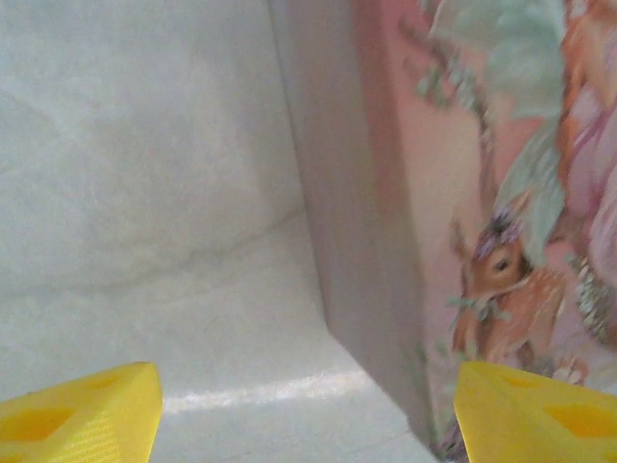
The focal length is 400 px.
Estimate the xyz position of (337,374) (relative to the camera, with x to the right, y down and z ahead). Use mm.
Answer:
(15, 75, 211)

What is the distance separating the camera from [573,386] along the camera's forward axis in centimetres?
7.6

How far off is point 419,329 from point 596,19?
10.1cm

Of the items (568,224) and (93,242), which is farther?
(93,242)

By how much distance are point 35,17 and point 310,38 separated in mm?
95

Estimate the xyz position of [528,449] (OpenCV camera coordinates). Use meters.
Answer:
(0.036, 0.036, 0.066)

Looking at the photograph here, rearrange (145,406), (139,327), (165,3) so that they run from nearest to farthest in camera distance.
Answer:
1. (145,406)
2. (165,3)
3. (139,327)

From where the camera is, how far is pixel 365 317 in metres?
0.149

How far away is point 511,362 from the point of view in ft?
0.421

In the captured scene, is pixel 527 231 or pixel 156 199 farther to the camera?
pixel 156 199

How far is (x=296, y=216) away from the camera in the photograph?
185 millimetres

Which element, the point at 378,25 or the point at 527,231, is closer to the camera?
the point at 378,25

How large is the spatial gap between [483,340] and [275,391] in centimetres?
11.5

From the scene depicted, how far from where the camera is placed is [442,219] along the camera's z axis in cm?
10.6

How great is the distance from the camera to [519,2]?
0.332ft

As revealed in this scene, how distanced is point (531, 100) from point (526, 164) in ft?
0.056

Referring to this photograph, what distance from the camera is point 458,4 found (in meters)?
0.095

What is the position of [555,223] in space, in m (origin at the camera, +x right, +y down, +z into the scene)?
(0.076, -0.003, 0.123)

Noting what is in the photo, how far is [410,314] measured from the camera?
0.378ft

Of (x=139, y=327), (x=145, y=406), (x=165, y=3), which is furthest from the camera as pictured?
(x=139, y=327)

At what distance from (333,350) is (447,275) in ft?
0.365

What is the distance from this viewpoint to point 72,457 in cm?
6.0

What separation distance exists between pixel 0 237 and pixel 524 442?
17.2cm
